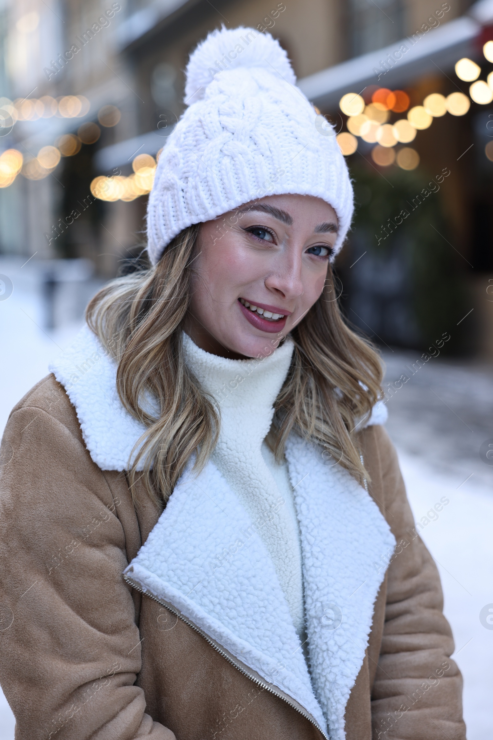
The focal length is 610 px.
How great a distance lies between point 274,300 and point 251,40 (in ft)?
2.52

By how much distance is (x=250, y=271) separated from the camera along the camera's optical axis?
55.9 inches

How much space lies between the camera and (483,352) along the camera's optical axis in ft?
27.0

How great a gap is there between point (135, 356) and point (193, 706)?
779mm

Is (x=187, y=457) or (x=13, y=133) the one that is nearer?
(x=187, y=457)

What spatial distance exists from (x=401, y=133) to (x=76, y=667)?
953cm

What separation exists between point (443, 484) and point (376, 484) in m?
3.06

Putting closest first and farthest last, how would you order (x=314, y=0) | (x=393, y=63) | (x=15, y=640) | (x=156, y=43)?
(x=15, y=640), (x=393, y=63), (x=314, y=0), (x=156, y=43)

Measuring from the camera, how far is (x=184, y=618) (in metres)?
1.31

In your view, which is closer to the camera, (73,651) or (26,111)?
(73,651)

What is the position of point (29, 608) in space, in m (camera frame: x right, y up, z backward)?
(-0.41, -0.45, -1.16)

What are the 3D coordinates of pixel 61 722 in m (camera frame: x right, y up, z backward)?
(-0.35, -0.67, -1.15)

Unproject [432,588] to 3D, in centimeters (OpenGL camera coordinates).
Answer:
(52, -61, -171)

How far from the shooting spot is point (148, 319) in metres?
1.45

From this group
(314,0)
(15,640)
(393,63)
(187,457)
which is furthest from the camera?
(314,0)

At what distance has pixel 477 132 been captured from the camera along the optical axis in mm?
8383

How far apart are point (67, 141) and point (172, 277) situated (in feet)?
69.0

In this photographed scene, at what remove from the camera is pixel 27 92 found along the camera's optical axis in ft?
91.2

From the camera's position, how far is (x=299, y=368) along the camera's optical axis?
1736mm

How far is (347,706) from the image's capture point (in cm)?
148

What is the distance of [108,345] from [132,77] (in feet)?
64.9

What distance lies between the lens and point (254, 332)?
4.85ft
